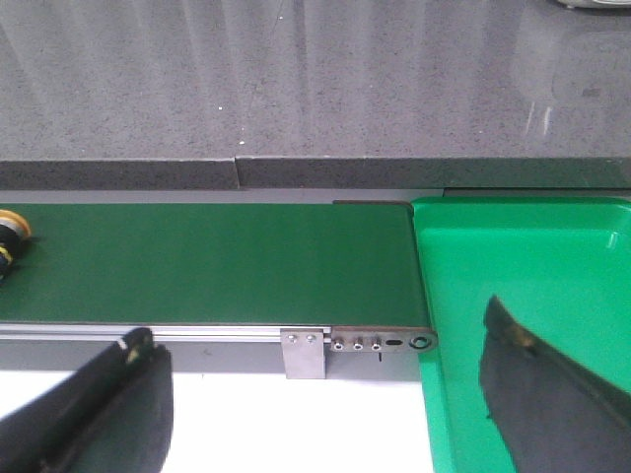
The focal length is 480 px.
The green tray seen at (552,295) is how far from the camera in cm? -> Somewhere near 47.5cm.
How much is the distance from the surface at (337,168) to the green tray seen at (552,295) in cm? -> Straight line: 24.5cm.
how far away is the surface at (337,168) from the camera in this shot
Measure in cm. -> Its depth is about 50.9cm.
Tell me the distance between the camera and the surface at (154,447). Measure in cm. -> About 10.8cm from the camera.
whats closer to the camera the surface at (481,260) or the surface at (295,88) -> The surface at (481,260) sits closer.
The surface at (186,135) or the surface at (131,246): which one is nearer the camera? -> It looks like the surface at (131,246) is nearer.
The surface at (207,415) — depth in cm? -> Roughly 39.7cm.
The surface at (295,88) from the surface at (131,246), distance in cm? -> Somewhere around 30.1cm.
